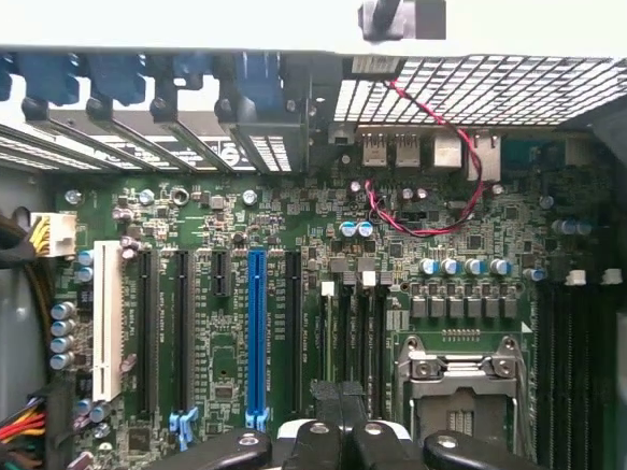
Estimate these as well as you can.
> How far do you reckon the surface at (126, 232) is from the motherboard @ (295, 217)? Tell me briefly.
The surface at (126, 232) and the motherboard @ (295, 217) are 9.6 centimeters apart.
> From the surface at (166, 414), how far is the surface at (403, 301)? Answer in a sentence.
The actual distance between the surface at (166, 414) and the surface at (403, 301) is close to 15.0 centimeters.
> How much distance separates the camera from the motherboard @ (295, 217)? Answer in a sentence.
From the look of it, the motherboard @ (295, 217) is 24.2 centimeters from the camera.
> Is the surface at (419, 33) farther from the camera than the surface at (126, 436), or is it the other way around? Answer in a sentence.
Of the surface at (419, 33) and the surface at (126, 436), the more remote from the camera is the surface at (126, 436).
